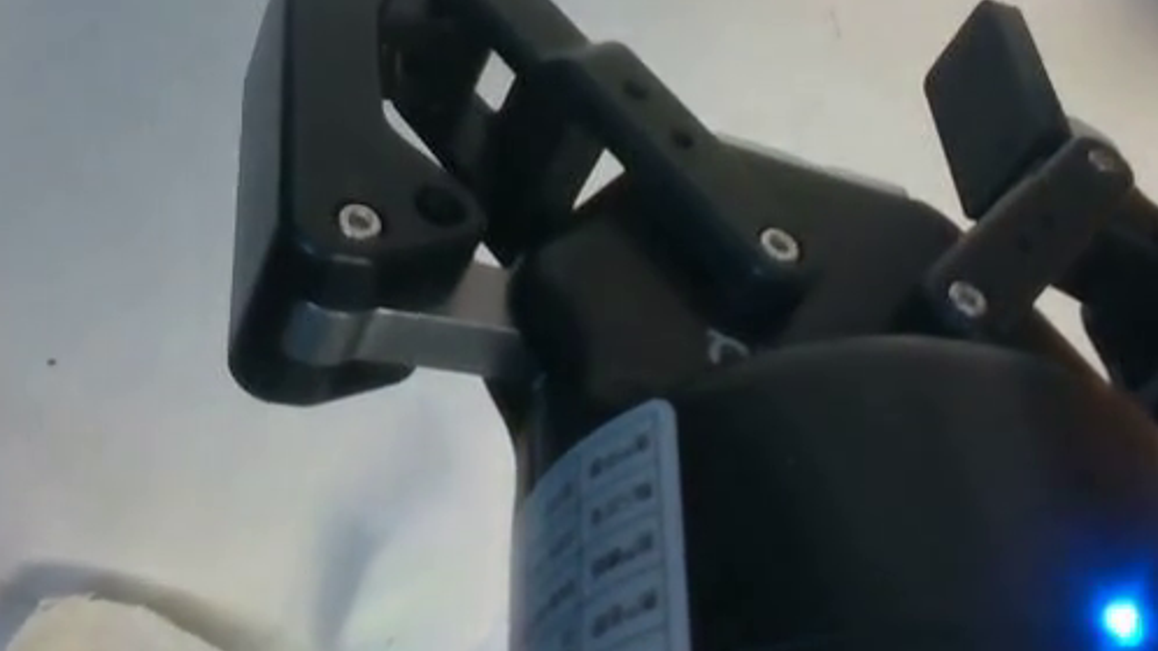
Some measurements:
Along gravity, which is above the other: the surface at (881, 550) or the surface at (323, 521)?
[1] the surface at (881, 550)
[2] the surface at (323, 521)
1
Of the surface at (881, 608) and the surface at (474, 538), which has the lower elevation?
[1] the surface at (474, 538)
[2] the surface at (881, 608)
1
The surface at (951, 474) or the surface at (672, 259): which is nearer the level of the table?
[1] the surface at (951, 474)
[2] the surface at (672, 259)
2
